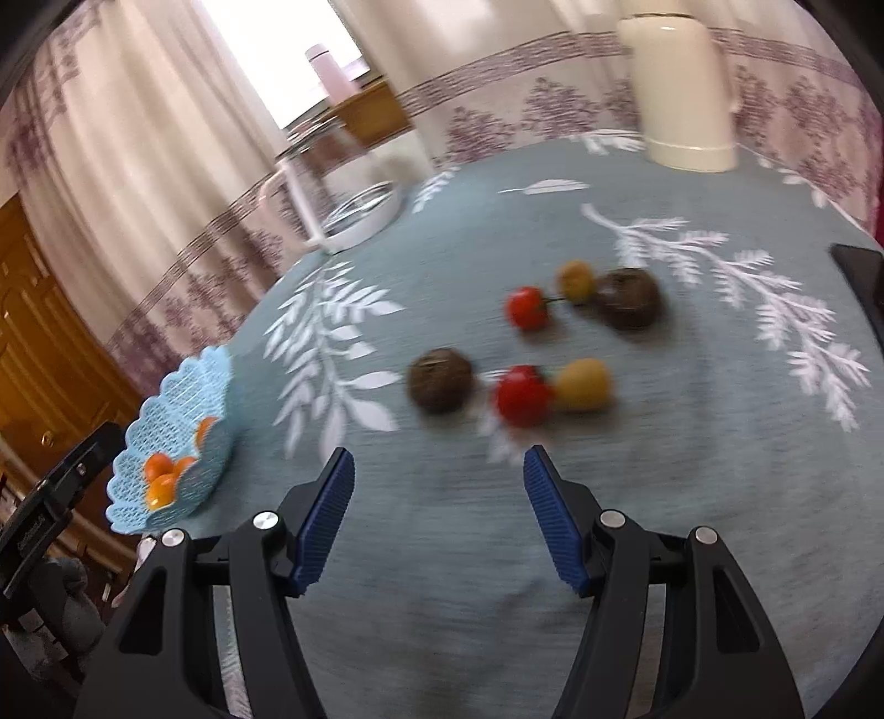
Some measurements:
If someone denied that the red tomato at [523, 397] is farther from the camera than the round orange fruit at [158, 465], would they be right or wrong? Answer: Right
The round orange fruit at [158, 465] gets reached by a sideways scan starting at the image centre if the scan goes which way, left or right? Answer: Left
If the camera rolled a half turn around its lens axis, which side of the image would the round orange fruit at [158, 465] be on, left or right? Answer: Right
